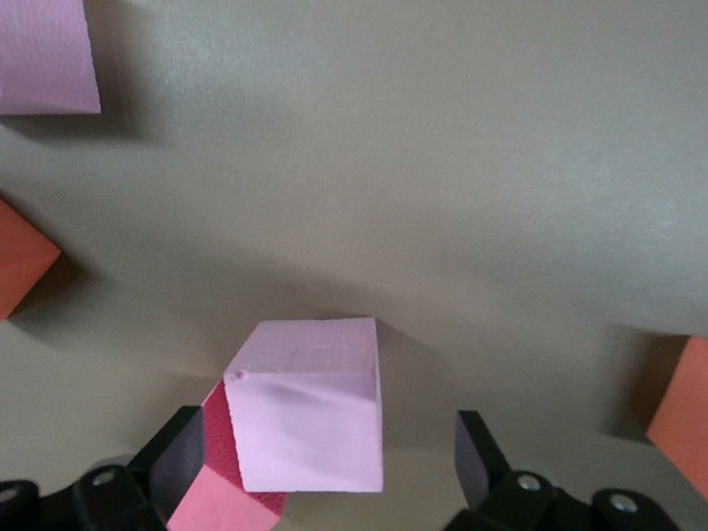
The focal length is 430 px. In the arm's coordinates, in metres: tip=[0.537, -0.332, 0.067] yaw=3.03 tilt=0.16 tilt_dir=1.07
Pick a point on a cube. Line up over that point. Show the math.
Cube: pixel (677, 431)
Where the gripper would land: (334, 411)
Gap right in the image ≈ 0.170 m
Gap up in the image ≈ -0.034 m
Image right, in the arm's axes = (cos(yaw), sin(yaw)) = (cos(3.03), sin(3.03)) = (-0.994, 0.111)
Image up, in the arm's axes = (-sin(yaw), cos(yaw)) = (-0.111, -0.994)
Move = gap right × image right + gap up × image up = 0.170 × (-0.994, 0.111) + (-0.034) × (-0.111, -0.994) = (-0.165, 0.053) m
Target = tip + move = (0.537, -0.332) + (-0.165, 0.053) = (0.372, -0.279) m
Distance to move = √((-0.165)² + 0.053²) = 0.173 m
Already lined up (within 0.02 m)? 0.173 ≥ 0.02, so no
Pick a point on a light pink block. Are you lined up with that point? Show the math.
Light pink block: pixel (217, 503)
Where the gripper would land: (334, 411)
Gap right in the image ≈ -0.056 m
Gap up in the image ≈ -0.050 m
Image right, in the arm's axes = (cos(yaw), sin(yaw)) = (cos(3.03), sin(3.03)) = (-0.994, 0.111)
Image up, in the arm's axes = (-sin(yaw), cos(yaw)) = (-0.111, -0.994)
Move = gap right × image right + gap up × image up = -0.056 × (-0.994, 0.111) + (-0.050) × (-0.111, -0.994) = (0.061, 0.043) m
Target = tip + move = (0.537, -0.332) + (0.061, 0.043) = (0.598, -0.289) m
Distance to move = √(0.061² + 0.043²) = 0.075 m
Lined up (within 0.02 m)? 0.075 ≥ 0.02, so no
